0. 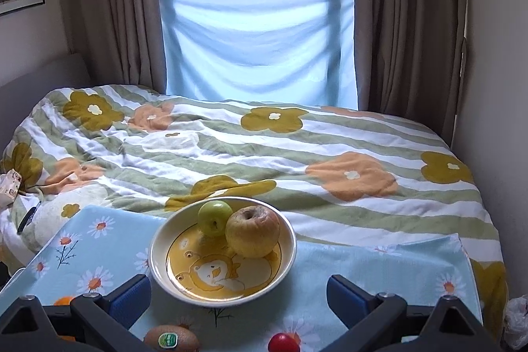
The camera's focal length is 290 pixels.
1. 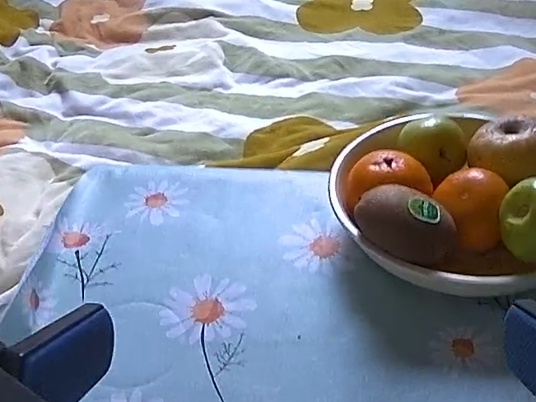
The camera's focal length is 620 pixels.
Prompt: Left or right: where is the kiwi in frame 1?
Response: Right

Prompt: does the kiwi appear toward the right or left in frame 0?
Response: Left

